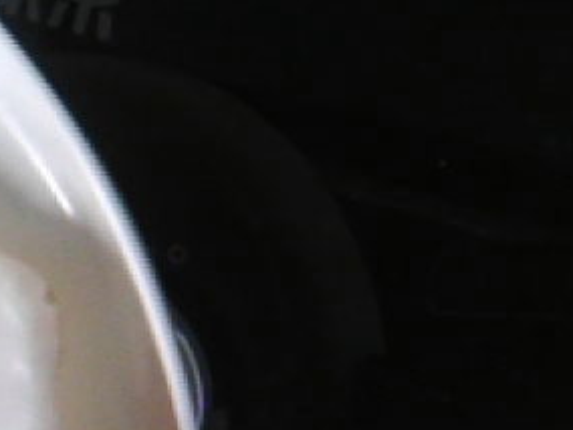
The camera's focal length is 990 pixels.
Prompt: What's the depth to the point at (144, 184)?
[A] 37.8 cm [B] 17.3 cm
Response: B

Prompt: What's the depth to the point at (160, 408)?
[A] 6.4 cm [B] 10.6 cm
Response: B

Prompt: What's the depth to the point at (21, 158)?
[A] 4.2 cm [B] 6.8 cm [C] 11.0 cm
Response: C

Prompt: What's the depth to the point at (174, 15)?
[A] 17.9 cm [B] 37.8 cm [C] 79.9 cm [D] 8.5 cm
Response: A

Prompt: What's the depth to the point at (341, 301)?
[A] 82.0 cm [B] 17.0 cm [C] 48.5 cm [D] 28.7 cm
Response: B

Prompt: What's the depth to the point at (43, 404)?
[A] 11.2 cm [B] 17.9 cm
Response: A

